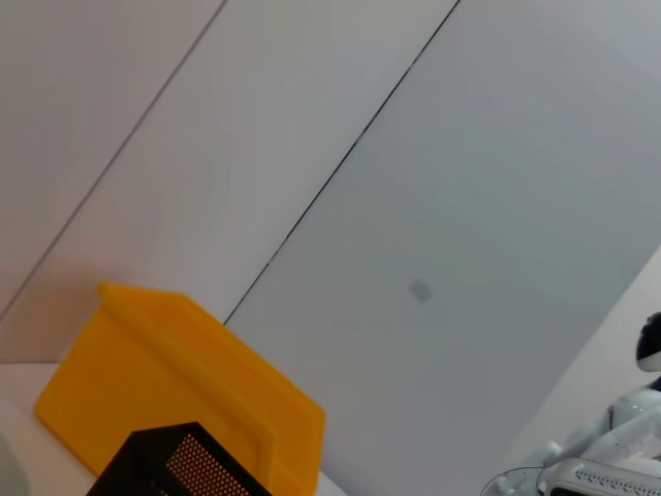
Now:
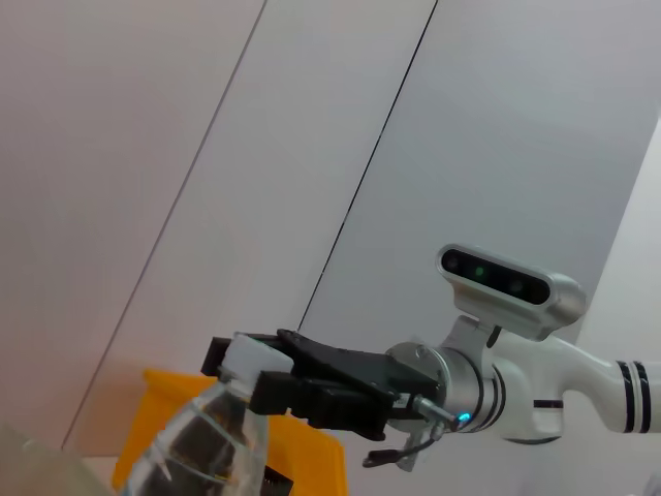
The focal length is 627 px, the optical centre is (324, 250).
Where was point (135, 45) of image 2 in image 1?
out of view
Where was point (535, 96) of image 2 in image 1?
[635, 24]
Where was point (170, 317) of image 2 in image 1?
[142, 212]
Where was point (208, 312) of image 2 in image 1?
[189, 210]
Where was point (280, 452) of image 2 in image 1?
[260, 433]
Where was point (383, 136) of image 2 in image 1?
[438, 28]
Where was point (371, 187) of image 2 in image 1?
[408, 89]
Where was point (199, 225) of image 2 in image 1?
[201, 102]
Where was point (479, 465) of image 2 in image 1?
[455, 431]
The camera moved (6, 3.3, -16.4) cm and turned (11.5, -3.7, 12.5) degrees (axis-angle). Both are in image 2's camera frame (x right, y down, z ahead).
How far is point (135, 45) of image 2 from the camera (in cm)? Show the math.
Match in image 1: out of view, so can't triangulate
Estimated depth ≈ 56.8 cm
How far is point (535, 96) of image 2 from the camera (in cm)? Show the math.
Match in image 1: (635, 24)
Lens distortion: small
With the camera's turn undone = (635, 24) rotated by (-11.5, 3.7, -12.5) degrees = (624, 90)
Disparity in x = 624 − 535 = 89 px
Pixels from centre = 624 − 324 = 300 px
Depth = (focal length × move right − pixels from centre × move ahead) / disparity = (627 × 6 − 300 × (-16.4)) / 89 = (3762 − (-4920)) / 89 = 8682 / 89 = 97.6 cm
